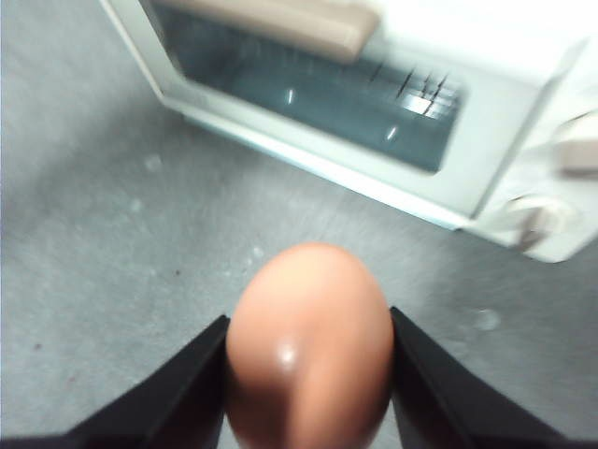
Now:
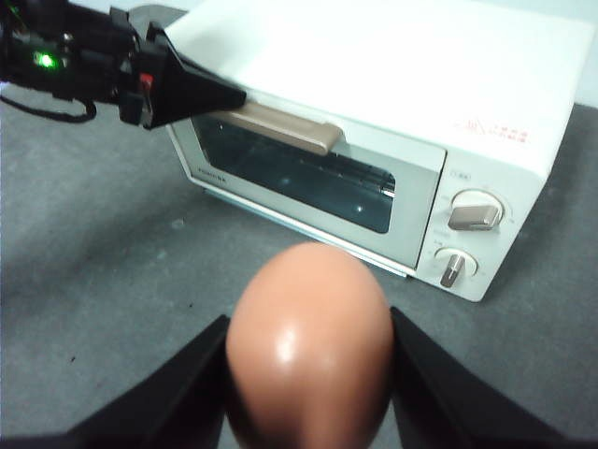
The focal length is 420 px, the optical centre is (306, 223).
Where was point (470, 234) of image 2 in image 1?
[578, 179]
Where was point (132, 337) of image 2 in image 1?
[107, 316]
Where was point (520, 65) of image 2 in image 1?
out of view
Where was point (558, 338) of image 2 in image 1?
out of view
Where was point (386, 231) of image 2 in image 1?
[435, 168]
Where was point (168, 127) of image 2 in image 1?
[121, 28]
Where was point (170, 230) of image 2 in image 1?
[144, 172]
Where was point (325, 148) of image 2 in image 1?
[351, 50]
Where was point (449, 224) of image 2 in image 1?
[552, 170]
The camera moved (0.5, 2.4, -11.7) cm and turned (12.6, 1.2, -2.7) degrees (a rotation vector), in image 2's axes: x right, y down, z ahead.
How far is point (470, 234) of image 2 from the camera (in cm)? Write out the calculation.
Match in image 1: (578, 179)
Lens distortion: small
With the camera's turn undone = (578, 179) rotated by (-12.6, -1.2, 2.7) degrees = (566, 284)
Parallax in x = 566 - 470 = 96 px
Pixels from centre = 566 - 306 = 260 px
Depth = (focal length * move right - pixels from centre * move ahead) / parallax = (420 * 0.5 - 260 * (-11.7)) / 96 = (210 - (-3042)) / 96 = 3252 / 96 = 33.9 cm
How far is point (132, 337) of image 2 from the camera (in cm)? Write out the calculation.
Match in image 1: (107, 316)
Lens distortion: small
With the camera's turn undone = (107, 316) rotated by (-12.6, -1.2, 2.7) degrees = (74, 410)
Parallax in y = 410 - 337 = 73 px
Pixels from centre = 410 - 223 = 187 px
Depth = (focal length * move down - pixels from centre * move ahead) / parallax = (420 * 2.4 - 187 * (-11.7)) / 73 = (1008 - (-2187.9)) / 73 = 3195.9 / 73 = 43.8 cm
